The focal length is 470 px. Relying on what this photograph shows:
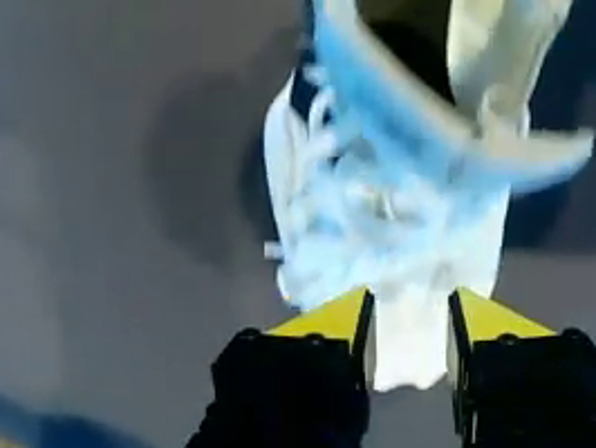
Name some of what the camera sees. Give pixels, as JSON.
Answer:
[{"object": "shoe", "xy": [415, 124]}]

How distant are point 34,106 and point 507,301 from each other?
299mm

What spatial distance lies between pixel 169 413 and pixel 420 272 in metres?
0.214

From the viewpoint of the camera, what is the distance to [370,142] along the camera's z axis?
0.146 metres

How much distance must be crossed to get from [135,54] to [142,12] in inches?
0.89

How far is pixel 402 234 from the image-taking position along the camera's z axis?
162 mm

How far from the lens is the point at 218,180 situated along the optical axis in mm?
246

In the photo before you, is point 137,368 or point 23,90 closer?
point 23,90

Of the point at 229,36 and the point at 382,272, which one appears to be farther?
the point at 229,36

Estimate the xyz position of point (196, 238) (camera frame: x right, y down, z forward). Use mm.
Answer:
(-56, 9, 256)

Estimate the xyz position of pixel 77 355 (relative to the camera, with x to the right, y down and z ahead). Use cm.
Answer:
(-15.2, 9.4, 28.9)

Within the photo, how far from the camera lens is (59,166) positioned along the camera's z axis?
0.252 m

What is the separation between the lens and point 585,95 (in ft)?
0.715

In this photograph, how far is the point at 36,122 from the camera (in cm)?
24.6

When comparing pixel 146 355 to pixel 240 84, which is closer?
pixel 240 84

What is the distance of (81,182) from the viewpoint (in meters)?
0.254

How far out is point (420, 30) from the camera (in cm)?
18.2

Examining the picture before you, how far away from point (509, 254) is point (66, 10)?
288mm
